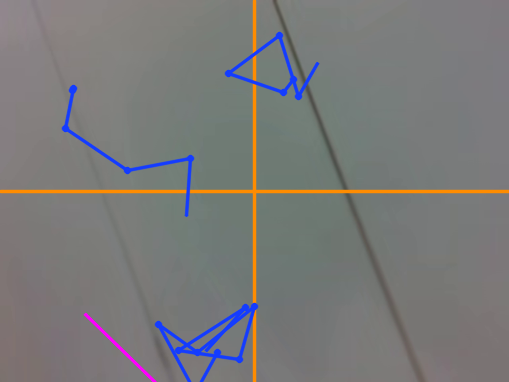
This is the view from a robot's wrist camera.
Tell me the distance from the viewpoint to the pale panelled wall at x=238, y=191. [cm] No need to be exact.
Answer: 53 cm.
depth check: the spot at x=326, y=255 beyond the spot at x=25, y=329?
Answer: No.
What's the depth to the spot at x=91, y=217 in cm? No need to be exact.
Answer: 73 cm.
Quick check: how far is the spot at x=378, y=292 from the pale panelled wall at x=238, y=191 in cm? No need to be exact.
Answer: 18 cm.
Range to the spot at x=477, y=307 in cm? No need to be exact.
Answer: 40 cm.
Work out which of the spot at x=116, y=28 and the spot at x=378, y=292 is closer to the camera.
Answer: The spot at x=378, y=292.
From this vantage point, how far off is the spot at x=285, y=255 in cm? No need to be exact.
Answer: 51 cm.
